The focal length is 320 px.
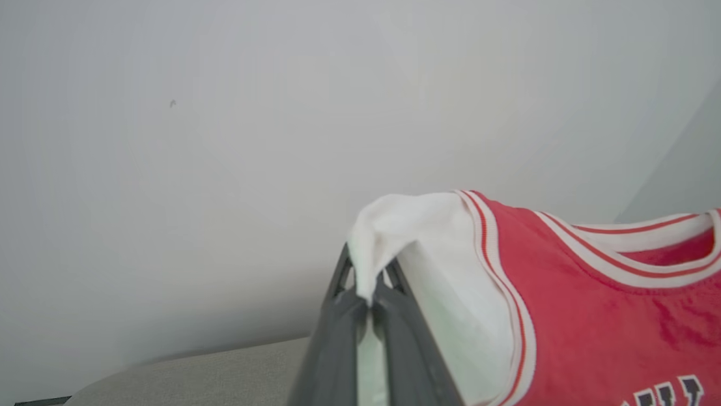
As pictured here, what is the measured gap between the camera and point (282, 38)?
31.5 cm

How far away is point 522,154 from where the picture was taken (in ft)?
1.428

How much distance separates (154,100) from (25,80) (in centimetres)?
11.1

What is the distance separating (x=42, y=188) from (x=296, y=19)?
14.41 inches

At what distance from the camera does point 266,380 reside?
17.19 inches

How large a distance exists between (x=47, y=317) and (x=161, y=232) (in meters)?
0.259

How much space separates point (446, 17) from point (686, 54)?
1.100ft

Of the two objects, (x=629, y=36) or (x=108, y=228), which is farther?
(x=108, y=228)

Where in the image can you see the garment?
[612,337]

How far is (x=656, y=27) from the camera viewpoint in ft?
1.153

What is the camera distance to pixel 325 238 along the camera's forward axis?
0.483 metres

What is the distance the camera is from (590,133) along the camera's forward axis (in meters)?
0.430

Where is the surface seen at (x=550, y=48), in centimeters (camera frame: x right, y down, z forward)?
(21.7, -17.7, 35.3)

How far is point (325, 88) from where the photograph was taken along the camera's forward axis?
34.9 cm

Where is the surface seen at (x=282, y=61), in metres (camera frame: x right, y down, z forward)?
(-0.080, -0.145, 0.328)

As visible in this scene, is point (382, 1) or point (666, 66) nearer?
point (382, 1)

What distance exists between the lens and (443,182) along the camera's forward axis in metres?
0.448

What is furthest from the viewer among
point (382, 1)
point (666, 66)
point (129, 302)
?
point (129, 302)
